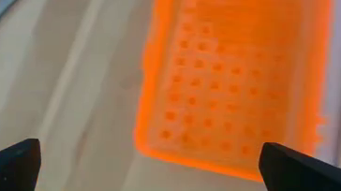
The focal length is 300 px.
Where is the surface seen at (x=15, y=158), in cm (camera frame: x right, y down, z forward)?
(-4.5, 1.8, 8.1)

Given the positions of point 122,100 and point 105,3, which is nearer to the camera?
point 122,100

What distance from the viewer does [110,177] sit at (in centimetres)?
26.7

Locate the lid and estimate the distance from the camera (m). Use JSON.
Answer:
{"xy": [243, 64], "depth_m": 0.283}

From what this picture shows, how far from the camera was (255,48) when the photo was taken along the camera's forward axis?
28.6cm

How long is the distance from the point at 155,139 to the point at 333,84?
157 millimetres

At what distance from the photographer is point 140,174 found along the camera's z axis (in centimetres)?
26.7

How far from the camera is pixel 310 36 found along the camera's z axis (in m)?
0.278

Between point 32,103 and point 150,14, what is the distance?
14.6cm

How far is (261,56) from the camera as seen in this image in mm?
285

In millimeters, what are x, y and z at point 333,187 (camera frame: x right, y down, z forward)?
(39, 23, 80)

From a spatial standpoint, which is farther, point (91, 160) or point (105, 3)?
point (105, 3)

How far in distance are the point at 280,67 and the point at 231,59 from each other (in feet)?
0.136

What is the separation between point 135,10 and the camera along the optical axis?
30.2 cm

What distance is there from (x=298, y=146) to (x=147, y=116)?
124 mm

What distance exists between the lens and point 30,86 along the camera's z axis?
0.941ft

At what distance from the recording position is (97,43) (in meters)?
0.295

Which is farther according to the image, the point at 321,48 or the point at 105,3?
the point at 105,3
